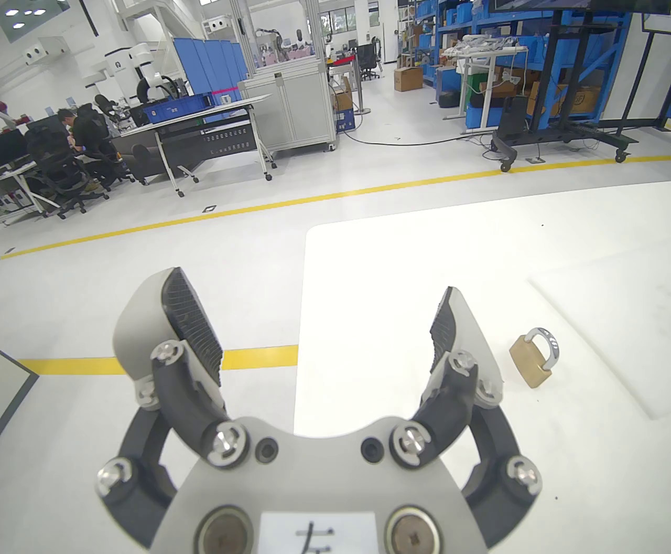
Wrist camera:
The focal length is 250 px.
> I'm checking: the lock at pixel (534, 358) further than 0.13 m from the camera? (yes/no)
Yes
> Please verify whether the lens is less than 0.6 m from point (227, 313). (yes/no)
No
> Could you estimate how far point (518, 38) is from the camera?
2.27 m
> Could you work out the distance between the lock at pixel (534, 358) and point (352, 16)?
8.91 m
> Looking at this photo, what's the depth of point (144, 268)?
1.96 m
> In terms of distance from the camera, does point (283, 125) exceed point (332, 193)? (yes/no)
Yes
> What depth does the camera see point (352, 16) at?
6.00 m
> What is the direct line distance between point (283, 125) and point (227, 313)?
2.60 m
